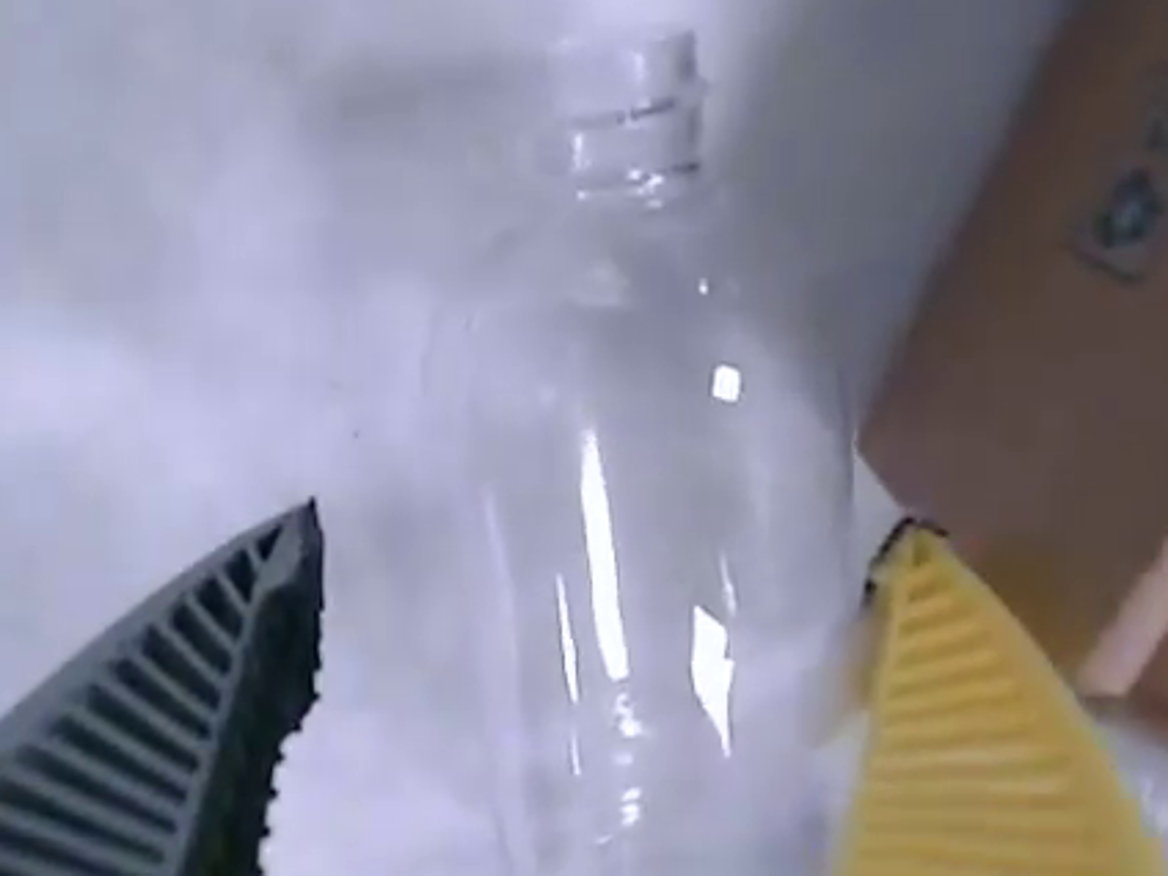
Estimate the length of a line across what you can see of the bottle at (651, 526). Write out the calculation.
Real size ≈ 4.6 cm
Opposite edges: (483, 551), (846, 499)
Size in pixels = √((846 − 483)² + (551 − 499)²) = 367 px
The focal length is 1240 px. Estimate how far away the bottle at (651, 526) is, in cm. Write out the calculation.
Distance from the camera = focal length × real size ÷ size in pixels = 1240 × 4.6 ÷ 367 = 15.5 cm
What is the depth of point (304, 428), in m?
0.15
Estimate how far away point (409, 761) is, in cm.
16.7
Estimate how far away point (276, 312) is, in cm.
14.5
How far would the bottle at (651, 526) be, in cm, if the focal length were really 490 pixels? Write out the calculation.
Distance from the camera = focal length × real size ÷ size in pixels = 490 × 4.6 ÷ 367 = 6.1 cm
